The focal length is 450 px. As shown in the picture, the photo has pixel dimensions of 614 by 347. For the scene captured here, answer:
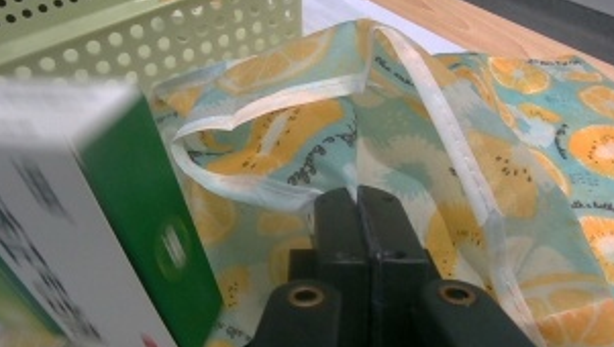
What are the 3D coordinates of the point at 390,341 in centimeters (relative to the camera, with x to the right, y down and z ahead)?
(1.5, 3.1, 7.9)

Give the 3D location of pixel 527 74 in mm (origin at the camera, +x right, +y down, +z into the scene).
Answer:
(173, -77, 349)

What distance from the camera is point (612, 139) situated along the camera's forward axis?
0.960 ft

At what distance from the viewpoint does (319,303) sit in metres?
0.069

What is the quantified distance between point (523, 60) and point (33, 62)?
1.263 ft

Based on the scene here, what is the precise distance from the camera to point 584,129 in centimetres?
30.1

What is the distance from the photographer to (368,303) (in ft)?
0.268

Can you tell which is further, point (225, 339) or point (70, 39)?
point (70, 39)

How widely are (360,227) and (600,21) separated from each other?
1.766 metres

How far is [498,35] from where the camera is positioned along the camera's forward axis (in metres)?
0.429

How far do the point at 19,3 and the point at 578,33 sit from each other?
1654 millimetres

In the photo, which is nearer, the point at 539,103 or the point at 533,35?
the point at 539,103

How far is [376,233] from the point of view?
0.090m

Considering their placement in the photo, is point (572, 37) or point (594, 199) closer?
point (594, 199)

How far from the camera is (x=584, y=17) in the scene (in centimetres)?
151.4

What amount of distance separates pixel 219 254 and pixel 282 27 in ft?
0.744

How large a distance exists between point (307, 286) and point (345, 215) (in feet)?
0.110

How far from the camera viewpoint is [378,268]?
80 millimetres

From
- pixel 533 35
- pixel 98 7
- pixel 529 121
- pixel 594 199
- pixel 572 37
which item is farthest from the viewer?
pixel 572 37

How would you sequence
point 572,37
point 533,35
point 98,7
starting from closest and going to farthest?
1. point 533,35
2. point 98,7
3. point 572,37

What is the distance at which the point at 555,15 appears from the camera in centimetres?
159.3

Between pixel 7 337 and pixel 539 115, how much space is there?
358 millimetres

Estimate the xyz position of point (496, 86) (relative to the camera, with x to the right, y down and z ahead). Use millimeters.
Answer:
(144, -65, 337)
